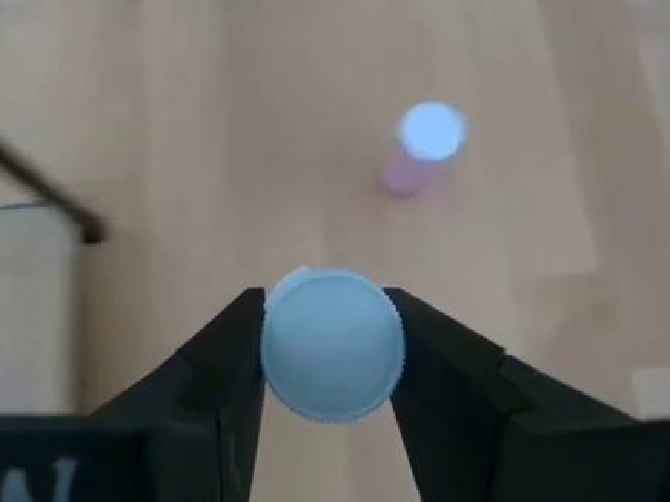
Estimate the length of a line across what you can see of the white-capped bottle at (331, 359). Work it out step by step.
True size ≈ 2.7 cm
Opposite edges: (326, 423), (340, 268)
Size in the image = √((340 - 326)² + (423 - 268)²) = 156 px
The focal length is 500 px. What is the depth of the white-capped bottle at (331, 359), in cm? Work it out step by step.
Depth = focal length × true size / size in the image = 500 × 2.7 / 156 = 8.7 cm
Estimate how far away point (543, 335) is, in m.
0.248
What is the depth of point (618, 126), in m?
0.271
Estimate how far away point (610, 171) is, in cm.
26.6
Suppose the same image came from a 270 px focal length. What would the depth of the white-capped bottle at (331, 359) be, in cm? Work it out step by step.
Depth = focal length × true size / size in the image = 270 × 2.7 / 156 = 4.7 cm
